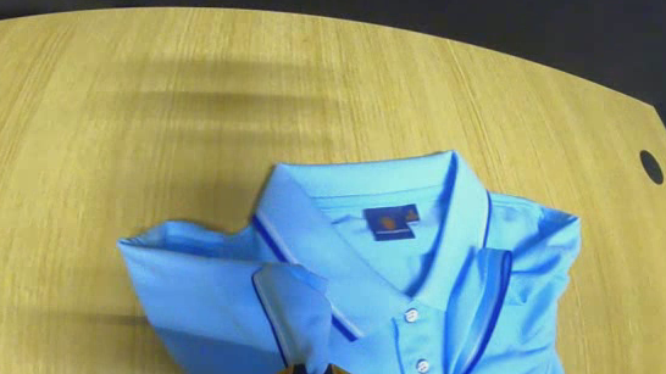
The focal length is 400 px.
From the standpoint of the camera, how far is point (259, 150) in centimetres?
27.6

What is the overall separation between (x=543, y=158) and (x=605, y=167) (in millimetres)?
109

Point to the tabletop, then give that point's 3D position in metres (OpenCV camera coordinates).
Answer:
(18, 223), at (-0.213, 0.025, 0.202)

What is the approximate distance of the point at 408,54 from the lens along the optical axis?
37.3 cm

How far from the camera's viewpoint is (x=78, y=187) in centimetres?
22.7

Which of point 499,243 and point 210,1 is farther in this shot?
point 210,1

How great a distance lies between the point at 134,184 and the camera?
0.784 feet

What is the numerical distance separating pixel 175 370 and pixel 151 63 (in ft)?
0.896

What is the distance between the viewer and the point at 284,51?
0.335 m

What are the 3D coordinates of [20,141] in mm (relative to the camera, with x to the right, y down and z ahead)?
(-241, -44, 230)

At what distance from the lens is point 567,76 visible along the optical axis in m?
0.438

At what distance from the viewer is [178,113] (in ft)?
0.906

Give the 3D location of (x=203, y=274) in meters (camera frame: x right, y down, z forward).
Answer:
(-0.066, 0.051, 0.186)

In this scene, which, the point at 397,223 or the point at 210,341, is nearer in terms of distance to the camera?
the point at 210,341

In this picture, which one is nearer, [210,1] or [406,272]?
[406,272]

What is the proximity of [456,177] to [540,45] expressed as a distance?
255 millimetres

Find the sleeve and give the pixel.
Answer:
(293, 308)

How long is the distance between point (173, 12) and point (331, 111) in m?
0.205

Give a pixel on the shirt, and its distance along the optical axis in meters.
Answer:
[384,308], 0.227 meters

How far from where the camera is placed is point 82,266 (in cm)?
20.2
